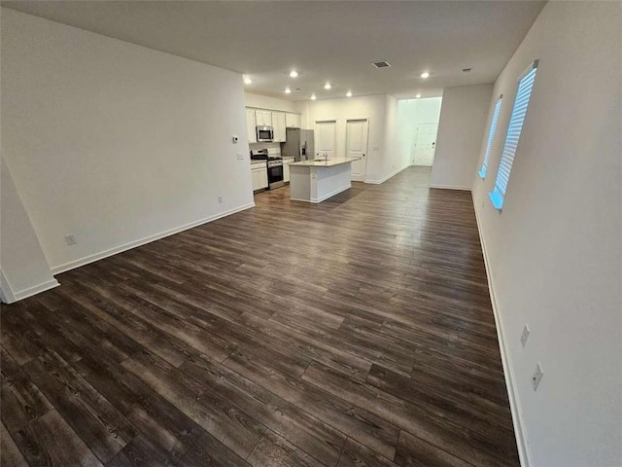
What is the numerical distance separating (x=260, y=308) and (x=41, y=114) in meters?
3.11

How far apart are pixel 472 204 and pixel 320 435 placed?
5983 mm

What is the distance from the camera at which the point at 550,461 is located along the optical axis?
3.40ft

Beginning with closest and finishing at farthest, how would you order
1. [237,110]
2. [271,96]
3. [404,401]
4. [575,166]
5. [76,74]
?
[575,166], [404,401], [76,74], [237,110], [271,96]

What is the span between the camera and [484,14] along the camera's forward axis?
8.36 feet

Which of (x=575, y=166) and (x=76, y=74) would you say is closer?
(x=575, y=166)

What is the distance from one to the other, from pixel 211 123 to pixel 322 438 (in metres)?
4.90

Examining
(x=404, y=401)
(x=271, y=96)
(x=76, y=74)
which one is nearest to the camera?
(x=404, y=401)

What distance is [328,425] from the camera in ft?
4.74

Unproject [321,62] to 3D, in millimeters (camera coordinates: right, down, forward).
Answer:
(165, -2758, 4168)

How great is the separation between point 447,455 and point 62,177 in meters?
4.30

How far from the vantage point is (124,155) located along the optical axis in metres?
3.52

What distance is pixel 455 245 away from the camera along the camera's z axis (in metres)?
3.75

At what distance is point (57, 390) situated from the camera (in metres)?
1.66

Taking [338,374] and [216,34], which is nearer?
[338,374]

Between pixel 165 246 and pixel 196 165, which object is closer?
pixel 165 246

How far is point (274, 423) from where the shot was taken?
1458mm

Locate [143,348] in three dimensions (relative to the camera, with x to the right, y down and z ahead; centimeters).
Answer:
(-128, 88, 197)

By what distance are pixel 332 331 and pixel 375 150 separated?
7.16m

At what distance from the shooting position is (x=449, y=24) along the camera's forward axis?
9.14 feet

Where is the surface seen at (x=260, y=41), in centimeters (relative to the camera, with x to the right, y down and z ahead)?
(-64, -244, 327)

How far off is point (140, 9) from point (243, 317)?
3084 mm

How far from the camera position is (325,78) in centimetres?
530
